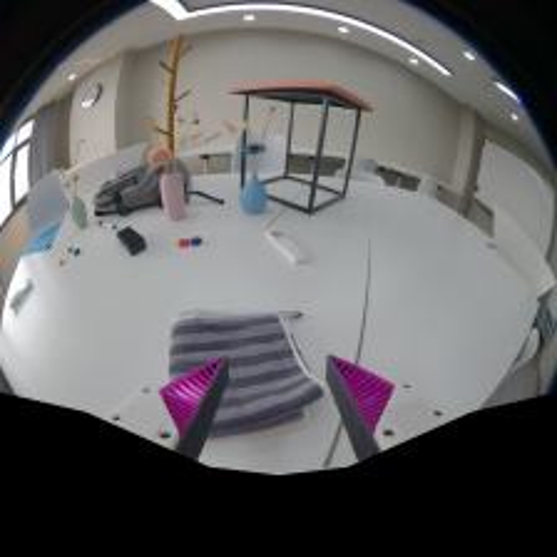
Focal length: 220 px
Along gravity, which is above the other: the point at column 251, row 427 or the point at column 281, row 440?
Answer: The point at column 251, row 427
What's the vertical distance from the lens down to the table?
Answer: 11.4 inches
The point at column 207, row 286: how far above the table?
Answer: 0.0 inches
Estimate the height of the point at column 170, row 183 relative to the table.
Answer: 4.9 inches
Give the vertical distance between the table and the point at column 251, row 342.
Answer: 0.6 inches
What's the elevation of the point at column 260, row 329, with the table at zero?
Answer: 0.7 inches
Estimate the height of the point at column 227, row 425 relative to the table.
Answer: 1.2 inches
